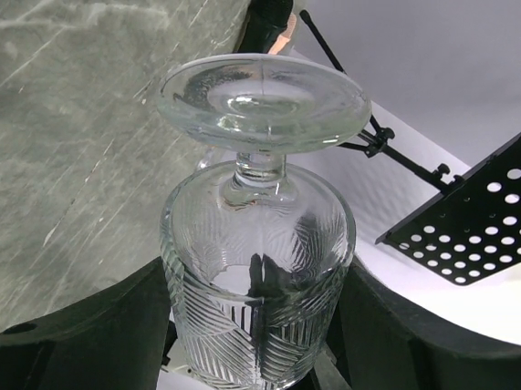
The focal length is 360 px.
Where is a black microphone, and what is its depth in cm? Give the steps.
Pixel: (268, 15)
Opposite edges: (246, 21), (283, 31)
Size in the image = √((283 − 246)² + (31 − 21)²) = 38 px
Real size ≈ 4.7 cm
Depth = focal length × real size / size in the image = 360 × 4.7 / 38 = 44.5 cm
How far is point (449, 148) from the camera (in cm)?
100.8
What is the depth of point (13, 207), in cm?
23.0
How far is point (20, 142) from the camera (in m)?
0.20
